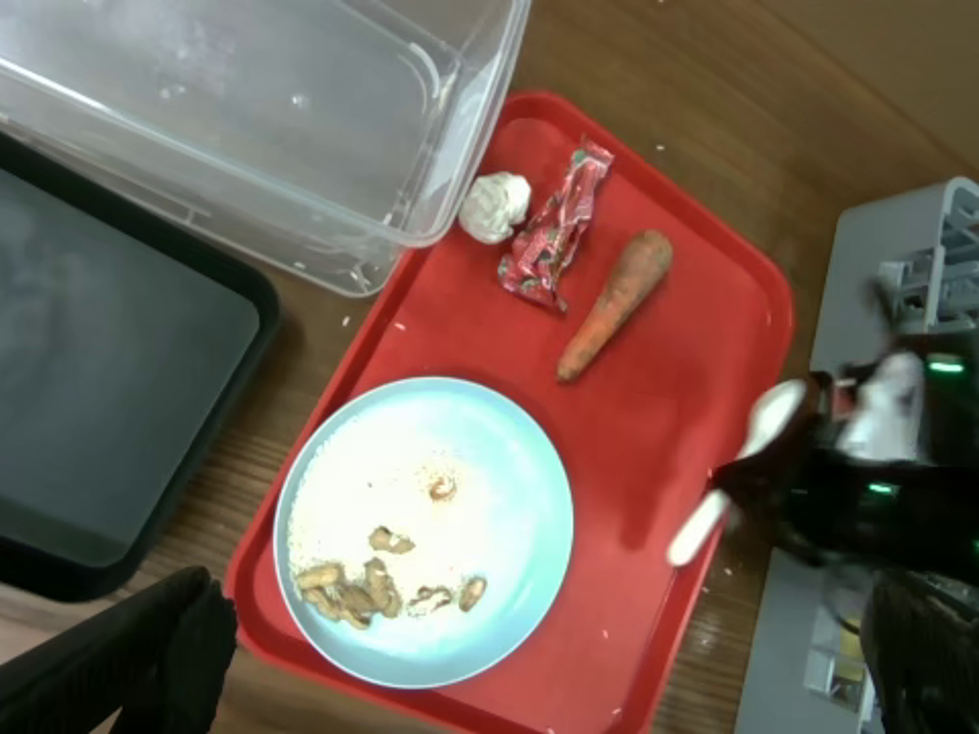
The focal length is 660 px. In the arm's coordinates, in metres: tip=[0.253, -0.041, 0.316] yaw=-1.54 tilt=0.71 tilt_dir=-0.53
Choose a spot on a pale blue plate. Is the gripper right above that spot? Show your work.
Pale blue plate: pixel (394, 655)
Spot straight below the gripper: (318, 489)
Error right in the image ~ 0.048 m
Error up in the image ~ -0.099 m
Image right, in the arm's axes = (cos(yaw), sin(yaw)) = (cos(-1.54), sin(-1.54)) = (0.031, -1.000)
Image up, in the arm's axes = (-sin(yaw), cos(yaw)) = (1.000, 0.031)
Move = error right * image right + error up * image up = 0.048 * (0.031, -1.000) + (-0.099) * (1.000, 0.031) = (-0.098, -0.051) m
Target = tip + move = (0.253, -0.041) + (-0.098, -0.051) = (0.155, -0.092) m
Length of the move = sqrt((-0.098)**2 + (-0.051)**2) = 0.110 m
Lined up (within 0.02 m)? 0.110 >= 0.02, so no
